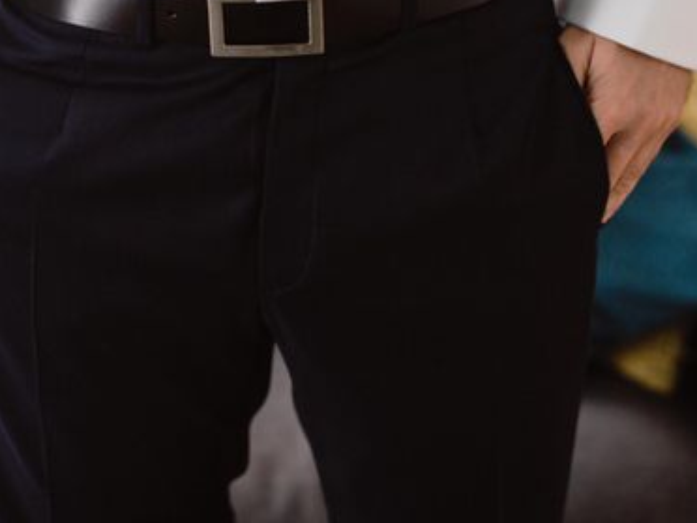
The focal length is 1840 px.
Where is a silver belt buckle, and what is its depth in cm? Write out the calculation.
Pixel: (268, 47)
Opposite edges: (207, 17), (323, 36)
Span in the image = √((323 − 207)² + (36 − 17)²) = 118 px
Actual span ≈ 6.7 cm
Distance = focal length × actual span / span in the image = 1840 × 6.7 / 118 = 104.5 cm
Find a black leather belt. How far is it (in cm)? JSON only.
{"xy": [268, 21], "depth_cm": 104.3}
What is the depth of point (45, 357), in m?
1.102
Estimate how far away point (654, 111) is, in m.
1.128
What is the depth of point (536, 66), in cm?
108.0
